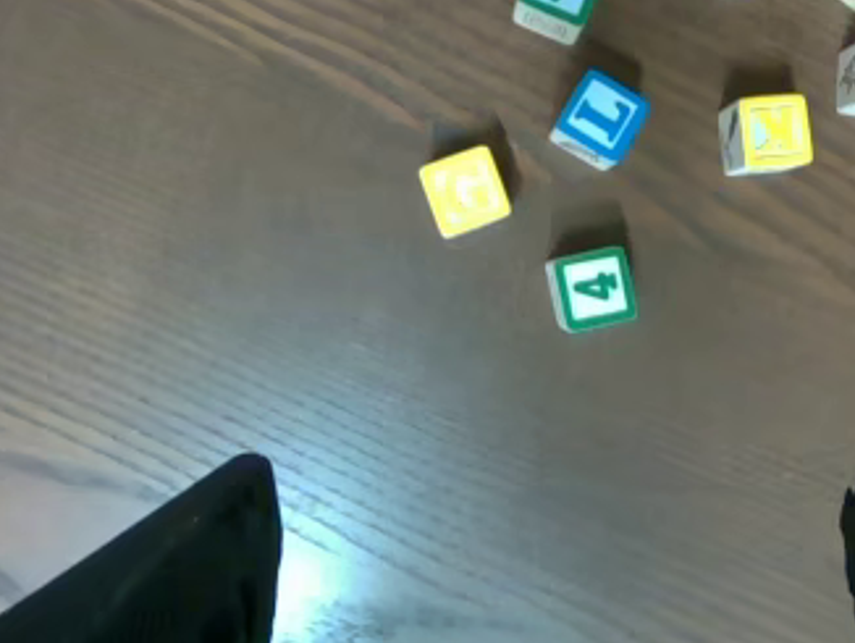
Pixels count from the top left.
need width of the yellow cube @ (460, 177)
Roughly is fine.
0.03 m
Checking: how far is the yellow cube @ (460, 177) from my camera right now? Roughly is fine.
0.35 m
